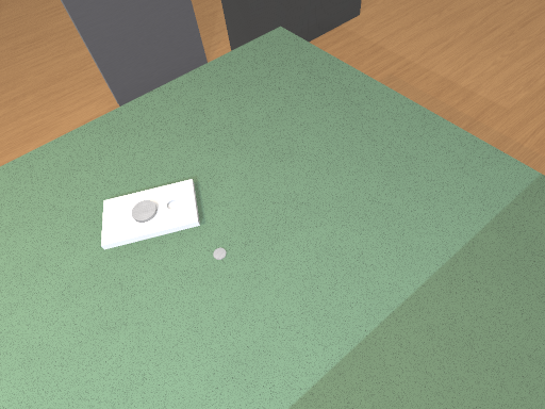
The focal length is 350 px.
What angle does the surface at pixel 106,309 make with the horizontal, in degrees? 0
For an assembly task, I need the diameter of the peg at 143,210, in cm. 4.8
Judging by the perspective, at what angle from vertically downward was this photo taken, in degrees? 36
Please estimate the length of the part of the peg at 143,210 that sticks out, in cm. 0.7
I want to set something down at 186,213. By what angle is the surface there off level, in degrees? 0
